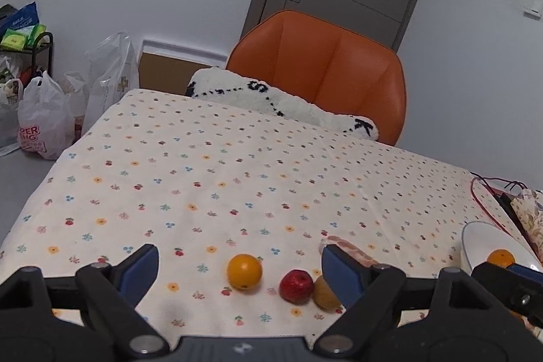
- Relative to the small orange seen at (244, 271), where is the red fruit seen at (297, 283) along the camera's left/right, up/down and forward/back axes?
- Right 3.8 centimeters, down 1.1 centimeters, forward 0.4 centimeters
- Would the small orange seen at (244, 271) be too wide for fingers opened to 1 centimeter?
- Yes
